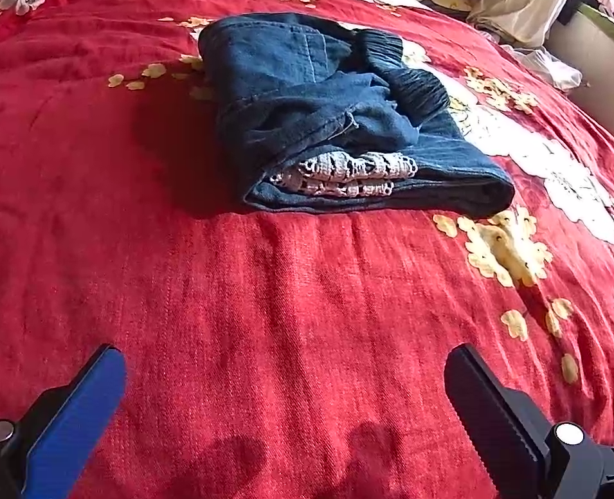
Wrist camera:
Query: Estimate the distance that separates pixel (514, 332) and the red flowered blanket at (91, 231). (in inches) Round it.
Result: Approximately 9 inches.
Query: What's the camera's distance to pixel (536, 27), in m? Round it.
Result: Approximately 1.34 metres.
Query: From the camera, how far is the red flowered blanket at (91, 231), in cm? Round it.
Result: Approximately 17 centimetres.
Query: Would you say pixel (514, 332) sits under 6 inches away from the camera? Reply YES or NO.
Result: NO.
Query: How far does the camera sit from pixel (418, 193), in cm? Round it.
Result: Approximately 22 centimetres.
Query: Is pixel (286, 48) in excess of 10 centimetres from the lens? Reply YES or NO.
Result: YES.
